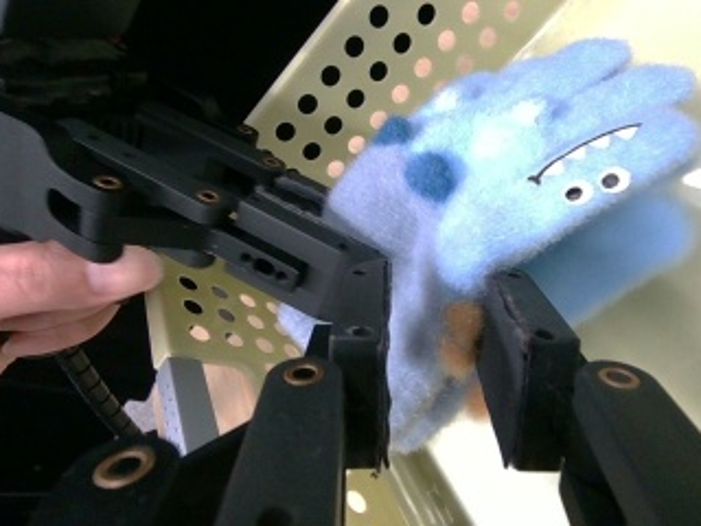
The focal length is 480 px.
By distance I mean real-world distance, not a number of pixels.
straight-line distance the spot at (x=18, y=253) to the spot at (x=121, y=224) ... 4.3 cm
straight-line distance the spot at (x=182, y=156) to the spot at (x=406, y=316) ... 9.1 cm
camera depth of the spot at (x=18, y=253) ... 13.6 cm
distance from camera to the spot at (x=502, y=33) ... 21.5 cm
